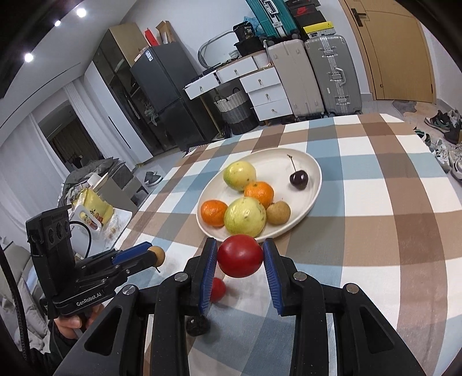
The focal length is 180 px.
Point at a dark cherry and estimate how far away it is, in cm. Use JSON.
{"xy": [299, 179], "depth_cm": 28.1}
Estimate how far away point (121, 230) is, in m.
0.728
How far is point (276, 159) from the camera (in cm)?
37.5
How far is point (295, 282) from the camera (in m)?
0.073
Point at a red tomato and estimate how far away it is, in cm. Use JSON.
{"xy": [239, 256], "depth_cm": 11.4}
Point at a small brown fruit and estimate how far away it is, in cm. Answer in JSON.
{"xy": [278, 212], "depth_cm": 24.5}
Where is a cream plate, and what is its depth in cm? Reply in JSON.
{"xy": [271, 163], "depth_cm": 38.0}
